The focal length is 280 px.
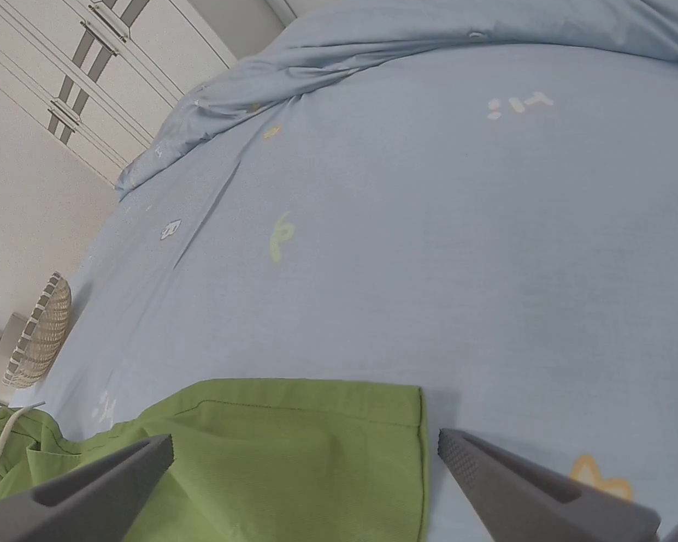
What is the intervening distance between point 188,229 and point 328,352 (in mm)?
261

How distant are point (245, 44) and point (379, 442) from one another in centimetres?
128.6

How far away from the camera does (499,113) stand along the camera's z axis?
0.174m

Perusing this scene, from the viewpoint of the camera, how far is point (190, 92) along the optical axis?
3.006ft

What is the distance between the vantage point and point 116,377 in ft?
0.680

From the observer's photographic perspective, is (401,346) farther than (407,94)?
No

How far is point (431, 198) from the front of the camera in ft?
0.517

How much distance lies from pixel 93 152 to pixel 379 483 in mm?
2202

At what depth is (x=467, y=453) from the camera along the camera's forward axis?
0.231 ft

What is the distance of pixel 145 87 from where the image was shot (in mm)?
967

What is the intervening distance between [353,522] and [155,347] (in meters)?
0.206

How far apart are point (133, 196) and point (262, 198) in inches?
30.35

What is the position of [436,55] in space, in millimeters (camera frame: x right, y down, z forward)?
(118, -247, 279)

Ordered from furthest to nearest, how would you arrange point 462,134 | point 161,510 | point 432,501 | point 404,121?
point 404,121, point 462,134, point 161,510, point 432,501

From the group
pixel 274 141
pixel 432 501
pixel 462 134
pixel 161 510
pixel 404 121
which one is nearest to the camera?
pixel 432 501

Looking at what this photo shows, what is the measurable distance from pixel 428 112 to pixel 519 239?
0.148 metres

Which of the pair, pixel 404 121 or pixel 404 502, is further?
pixel 404 121

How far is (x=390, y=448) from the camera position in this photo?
0.300ft

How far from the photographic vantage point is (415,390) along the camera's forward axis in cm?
9.7

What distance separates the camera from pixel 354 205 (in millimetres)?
186

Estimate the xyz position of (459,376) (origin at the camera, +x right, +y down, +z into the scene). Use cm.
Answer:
(4.6, 3.9, 9.9)

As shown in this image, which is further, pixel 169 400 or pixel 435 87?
pixel 435 87

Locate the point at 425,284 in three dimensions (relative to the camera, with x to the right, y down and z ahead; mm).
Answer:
(40, 6, 129)
